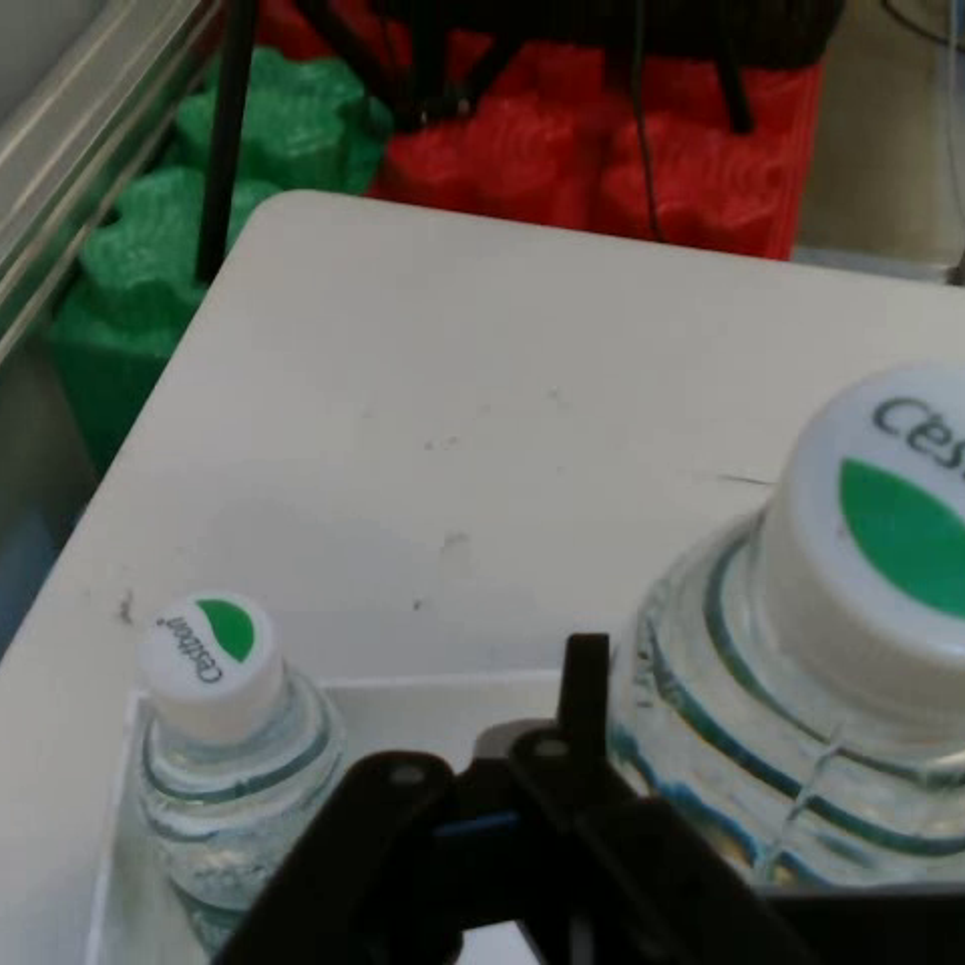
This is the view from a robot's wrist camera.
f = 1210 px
1. Estimate the true distance between the cap seen at 212,664 and the bottle seen at 905,628.
A: 104 mm B: 52 mm C: 208 mm D: 415 mm
C
2. Set the gripper width for the cap seen at 212,664: how wide is it?
30 mm
3. How far does the cap seen at 212,664 lie from the point of view of this shot?
A: 184 mm B: 285 mm
B
